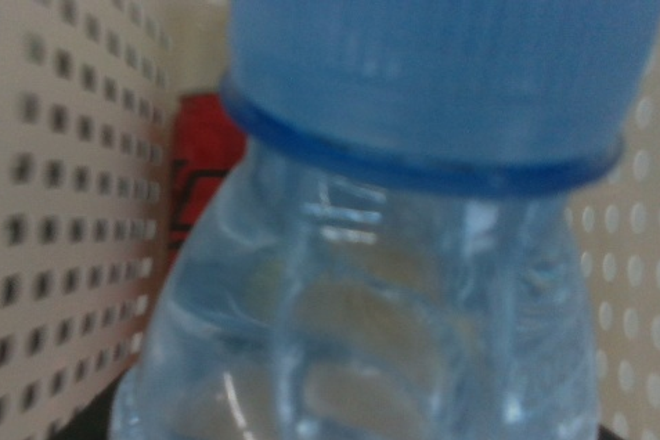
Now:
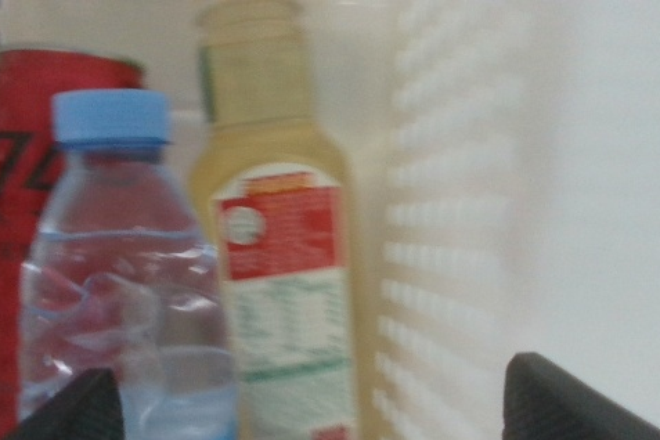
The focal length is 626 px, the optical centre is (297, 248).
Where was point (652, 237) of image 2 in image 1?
out of view
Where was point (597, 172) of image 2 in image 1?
out of view
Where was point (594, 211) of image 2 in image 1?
out of view
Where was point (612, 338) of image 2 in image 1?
out of view
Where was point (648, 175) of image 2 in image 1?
out of view
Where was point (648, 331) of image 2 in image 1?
out of view
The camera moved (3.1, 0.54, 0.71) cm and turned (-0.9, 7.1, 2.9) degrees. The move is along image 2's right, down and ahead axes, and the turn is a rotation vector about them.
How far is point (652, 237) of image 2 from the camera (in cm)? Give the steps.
Same point in image 1: out of view, so can't triangulate
Depth ≈ 28.8 cm
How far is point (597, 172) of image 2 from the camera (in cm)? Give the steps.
Same point in image 1: out of view, so can't triangulate
Depth ≈ 28.7 cm
